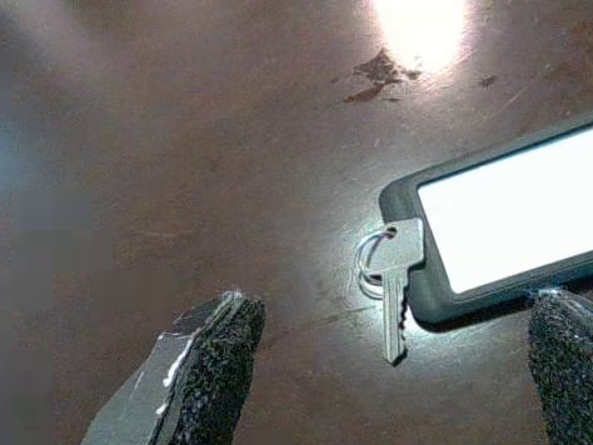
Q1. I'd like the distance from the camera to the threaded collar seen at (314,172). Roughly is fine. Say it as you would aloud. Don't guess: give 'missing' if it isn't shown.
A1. missing

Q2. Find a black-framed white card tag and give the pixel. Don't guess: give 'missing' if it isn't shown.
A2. (553,213)

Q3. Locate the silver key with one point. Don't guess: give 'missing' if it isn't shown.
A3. (395,281)

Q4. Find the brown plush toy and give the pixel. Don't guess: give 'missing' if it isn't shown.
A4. missing

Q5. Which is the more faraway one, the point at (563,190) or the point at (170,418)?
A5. The point at (563,190).

